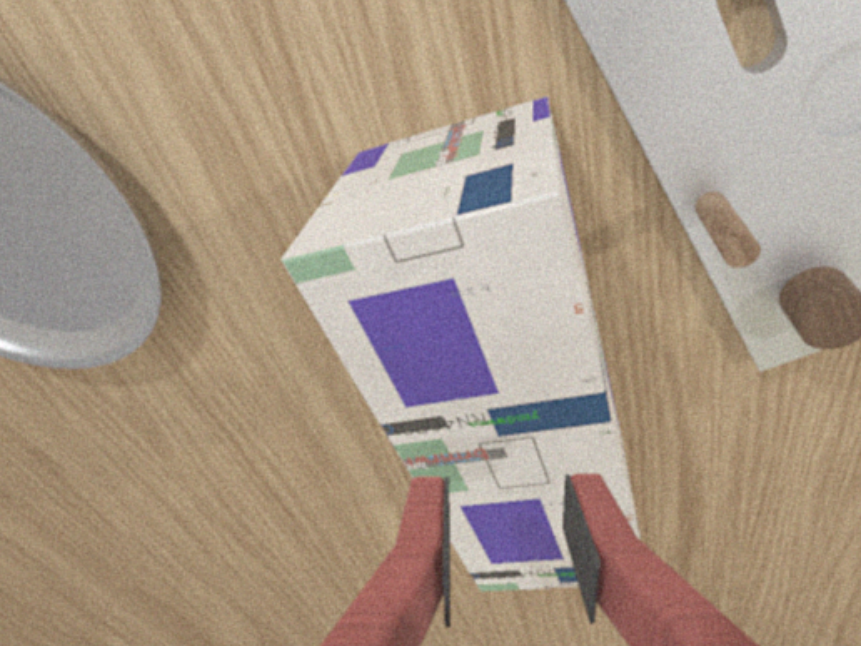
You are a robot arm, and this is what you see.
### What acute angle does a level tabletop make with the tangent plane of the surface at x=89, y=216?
0 deg

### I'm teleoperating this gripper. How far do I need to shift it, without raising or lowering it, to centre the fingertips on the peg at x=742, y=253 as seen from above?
8.4 centimeters

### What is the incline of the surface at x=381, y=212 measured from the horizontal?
90 deg

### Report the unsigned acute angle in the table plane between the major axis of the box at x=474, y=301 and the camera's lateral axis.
70 deg

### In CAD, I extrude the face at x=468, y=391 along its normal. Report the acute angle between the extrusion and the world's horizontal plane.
90 deg

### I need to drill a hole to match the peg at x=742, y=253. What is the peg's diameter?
1.1 centimeters

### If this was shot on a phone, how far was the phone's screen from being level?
40 deg

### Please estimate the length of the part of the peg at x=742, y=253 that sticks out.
3.5 centimeters

